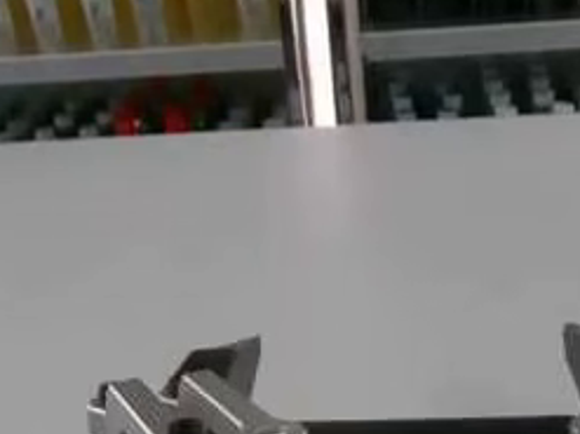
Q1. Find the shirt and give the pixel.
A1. no shirt in view

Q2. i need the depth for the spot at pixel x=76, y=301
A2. approximately 0.400 meters

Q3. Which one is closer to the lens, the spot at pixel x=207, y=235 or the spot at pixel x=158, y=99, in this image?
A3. the spot at pixel x=207, y=235

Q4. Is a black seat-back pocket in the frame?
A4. no

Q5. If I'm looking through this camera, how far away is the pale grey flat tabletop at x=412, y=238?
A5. approximately 0.408 meters

